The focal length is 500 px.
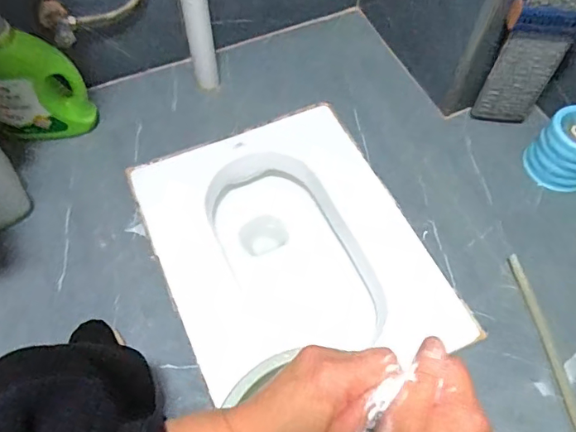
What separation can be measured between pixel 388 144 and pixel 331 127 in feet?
0.396

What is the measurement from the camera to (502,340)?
31.18 inches

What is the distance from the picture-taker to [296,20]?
113.8 cm

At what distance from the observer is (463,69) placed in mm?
924

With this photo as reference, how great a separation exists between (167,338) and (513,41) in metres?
0.762

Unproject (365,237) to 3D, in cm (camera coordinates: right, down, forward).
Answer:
(14.1, 3.9, 90.7)

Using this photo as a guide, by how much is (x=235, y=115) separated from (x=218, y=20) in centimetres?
20.5

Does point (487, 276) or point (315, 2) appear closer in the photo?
point (487, 276)

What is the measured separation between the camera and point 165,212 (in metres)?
0.911

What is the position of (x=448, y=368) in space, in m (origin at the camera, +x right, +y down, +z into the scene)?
(0.100, 0.095, 0.309)

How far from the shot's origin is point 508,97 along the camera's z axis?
3.186 ft

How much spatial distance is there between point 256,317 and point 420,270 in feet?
0.976

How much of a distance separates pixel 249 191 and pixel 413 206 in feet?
1.225

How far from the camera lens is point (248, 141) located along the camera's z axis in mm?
1001

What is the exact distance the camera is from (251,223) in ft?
3.573

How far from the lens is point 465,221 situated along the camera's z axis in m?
0.908

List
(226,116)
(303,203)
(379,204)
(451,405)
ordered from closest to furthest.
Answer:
(451,405) < (379,204) < (226,116) < (303,203)

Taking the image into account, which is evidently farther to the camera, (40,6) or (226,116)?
(226,116)

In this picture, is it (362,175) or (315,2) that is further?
(315,2)

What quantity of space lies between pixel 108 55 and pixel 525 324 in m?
0.922

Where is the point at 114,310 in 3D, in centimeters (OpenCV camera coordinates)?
(-28.5, 15.6, 81.8)

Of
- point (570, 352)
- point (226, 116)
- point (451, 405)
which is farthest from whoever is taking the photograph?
point (226, 116)

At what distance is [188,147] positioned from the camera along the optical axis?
988 millimetres
